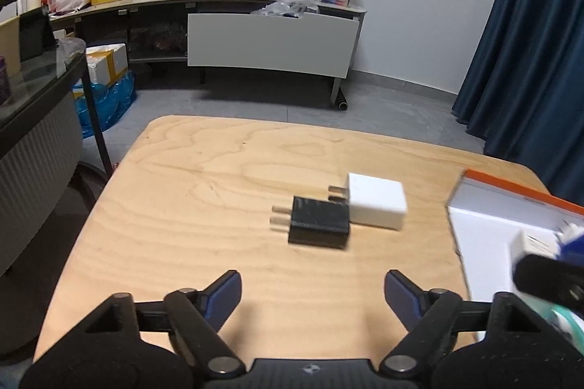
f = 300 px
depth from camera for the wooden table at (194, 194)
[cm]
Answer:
24.2 cm.
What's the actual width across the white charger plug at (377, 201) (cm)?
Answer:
4.2 cm.
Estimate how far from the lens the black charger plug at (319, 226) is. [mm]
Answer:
213 mm.
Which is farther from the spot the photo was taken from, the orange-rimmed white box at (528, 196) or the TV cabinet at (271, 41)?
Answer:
The TV cabinet.
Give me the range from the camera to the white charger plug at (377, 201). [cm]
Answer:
23.5 cm.
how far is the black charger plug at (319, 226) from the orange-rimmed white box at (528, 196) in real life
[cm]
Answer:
23.3 cm.
